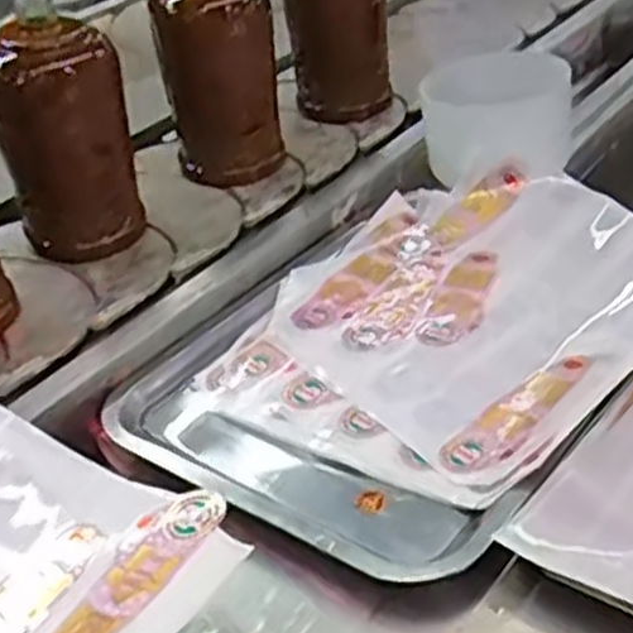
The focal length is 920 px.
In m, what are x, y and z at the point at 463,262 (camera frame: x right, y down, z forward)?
(0.112, -0.041, 0.698)

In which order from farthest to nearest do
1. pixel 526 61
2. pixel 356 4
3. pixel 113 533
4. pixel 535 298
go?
pixel 356 4, pixel 526 61, pixel 535 298, pixel 113 533

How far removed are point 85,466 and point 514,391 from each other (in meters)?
0.258

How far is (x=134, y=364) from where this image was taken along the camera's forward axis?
619 millimetres

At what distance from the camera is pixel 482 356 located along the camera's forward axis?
601 mm

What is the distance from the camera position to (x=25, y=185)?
2.267ft

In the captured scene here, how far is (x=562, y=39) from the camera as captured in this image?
1073 mm

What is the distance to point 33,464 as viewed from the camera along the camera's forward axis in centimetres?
47.6

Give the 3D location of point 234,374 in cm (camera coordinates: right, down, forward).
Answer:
(-5.4, 3.9, 61.3)

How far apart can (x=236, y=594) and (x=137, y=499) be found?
7.8 cm

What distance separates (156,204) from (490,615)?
492mm

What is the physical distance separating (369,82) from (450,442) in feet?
1.531

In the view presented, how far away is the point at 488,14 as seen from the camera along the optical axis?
3.843 ft

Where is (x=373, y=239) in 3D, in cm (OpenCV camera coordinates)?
(4.6, -6.1, 74.0)

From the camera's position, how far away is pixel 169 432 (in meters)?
0.571

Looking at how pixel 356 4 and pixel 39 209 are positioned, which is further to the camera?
pixel 356 4

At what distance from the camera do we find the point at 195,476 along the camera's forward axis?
1.700ft

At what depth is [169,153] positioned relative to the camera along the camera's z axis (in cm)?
83.9

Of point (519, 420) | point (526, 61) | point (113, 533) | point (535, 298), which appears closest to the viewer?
point (113, 533)

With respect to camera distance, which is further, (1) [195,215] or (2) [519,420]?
(1) [195,215]

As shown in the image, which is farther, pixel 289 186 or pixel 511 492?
pixel 289 186

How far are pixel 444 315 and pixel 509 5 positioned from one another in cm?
69.3

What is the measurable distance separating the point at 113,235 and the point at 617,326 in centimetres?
37.8
